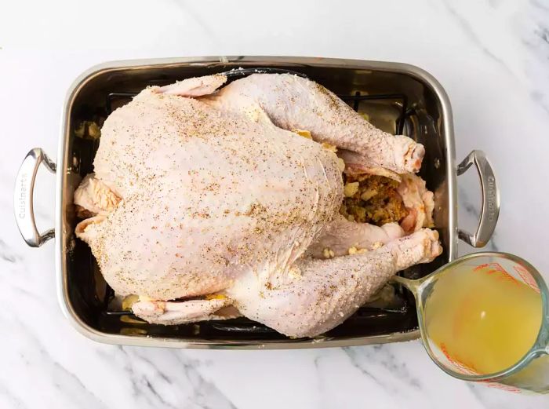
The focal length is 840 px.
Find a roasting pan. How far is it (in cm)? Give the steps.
Location: (351, 84)
Edge pixels: (18, 225), (489, 166)
Apparent span = sqrt((489 - 18)**2 + (225 - 166)**2) = 475 px
Physical span ~ 51.2 cm
Distance = focal length * physical span / apparent span = 840 * 51.2 / 475 = 90.5 cm
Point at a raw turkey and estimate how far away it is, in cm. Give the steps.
Location: (244, 206)
Edge pixels: (81, 187), (435, 234)
Apparent span = sqrt((435 - 81)**2 + (234 - 187)**2) = 357 px
Physical span ~ 35.4 cm
Distance = focal length * physical span / apparent span = 840 * 35.4 / 357 = 83.3 cm
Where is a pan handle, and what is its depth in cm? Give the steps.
Location: (27, 197)
Edge pixels: (29, 245), (31, 149)
Apparent span = sqrt((31 - 29)**2 + (245 - 149)**2) = 96 px
Physical span ~ 9.7 cm
Distance = focal length * physical span / apparent span = 840 * 9.7 / 96 = 84.9 cm
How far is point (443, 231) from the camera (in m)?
0.906
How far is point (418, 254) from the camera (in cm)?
87.5
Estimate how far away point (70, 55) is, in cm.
99.1
